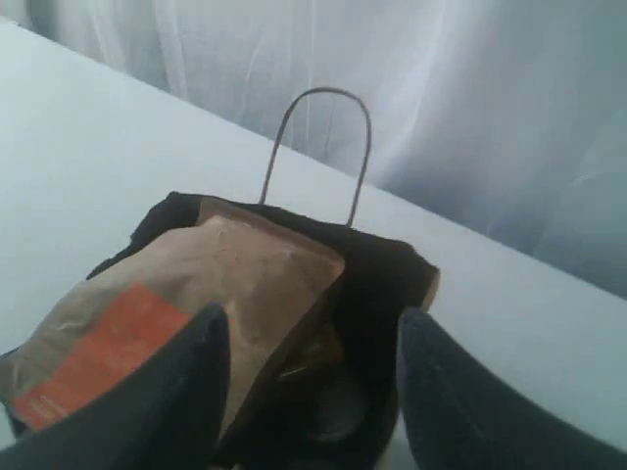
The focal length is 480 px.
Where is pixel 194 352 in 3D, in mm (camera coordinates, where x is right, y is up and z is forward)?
(-22, -26, 92)

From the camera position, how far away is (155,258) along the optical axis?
31.5cm

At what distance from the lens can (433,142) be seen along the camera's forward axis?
77.2 centimetres

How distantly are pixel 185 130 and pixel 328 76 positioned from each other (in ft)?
0.922

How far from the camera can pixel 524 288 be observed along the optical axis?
2.226 ft

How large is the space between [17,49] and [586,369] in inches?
47.80

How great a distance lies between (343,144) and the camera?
89.0 centimetres

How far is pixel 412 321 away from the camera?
0.108 m

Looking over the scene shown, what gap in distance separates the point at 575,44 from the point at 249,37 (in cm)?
53.2

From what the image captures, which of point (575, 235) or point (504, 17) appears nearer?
point (504, 17)

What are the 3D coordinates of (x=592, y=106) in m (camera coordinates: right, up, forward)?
(0.351, 0.135, 0.613)

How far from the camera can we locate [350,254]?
0.354 m

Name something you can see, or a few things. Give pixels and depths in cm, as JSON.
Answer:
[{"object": "pouch", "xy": [196, 292], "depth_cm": 28.8}, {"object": "bag", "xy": [392, 284], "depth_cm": 35.4}]

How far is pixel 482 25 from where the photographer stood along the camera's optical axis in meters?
0.626

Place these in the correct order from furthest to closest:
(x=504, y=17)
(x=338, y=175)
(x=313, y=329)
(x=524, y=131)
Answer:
1. (x=338, y=175)
2. (x=524, y=131)
3. (x=504, y=17)
4. (x=313, y=329)

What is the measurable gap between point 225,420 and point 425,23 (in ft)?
1.956

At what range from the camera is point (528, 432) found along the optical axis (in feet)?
0.226

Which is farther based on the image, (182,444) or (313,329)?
(313,329)
